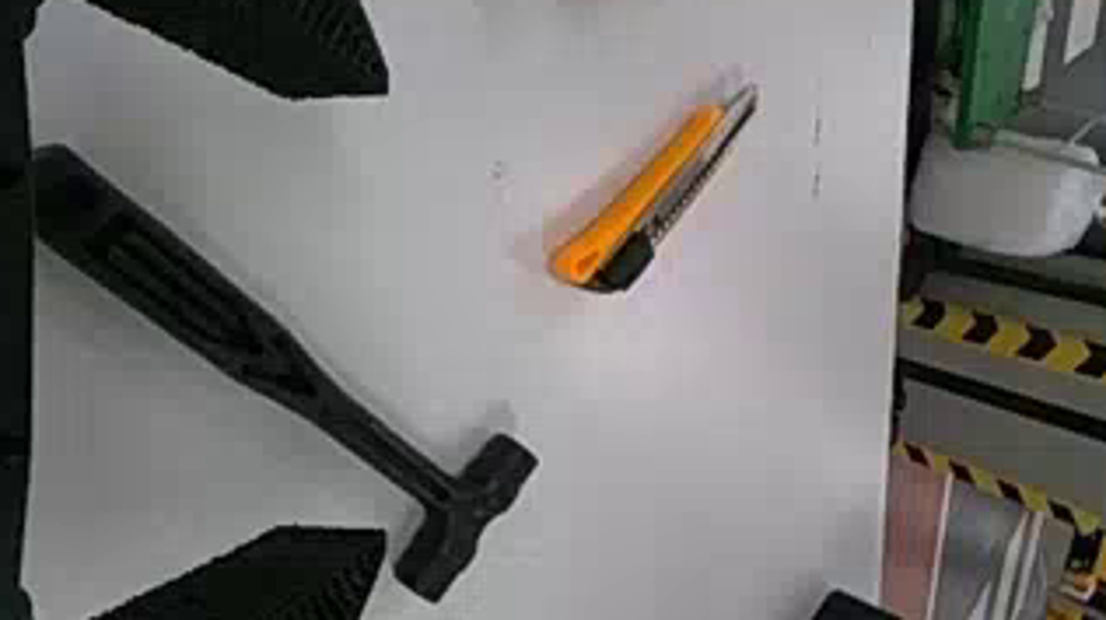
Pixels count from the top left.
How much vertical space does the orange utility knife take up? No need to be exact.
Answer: Approx. 2 cm.
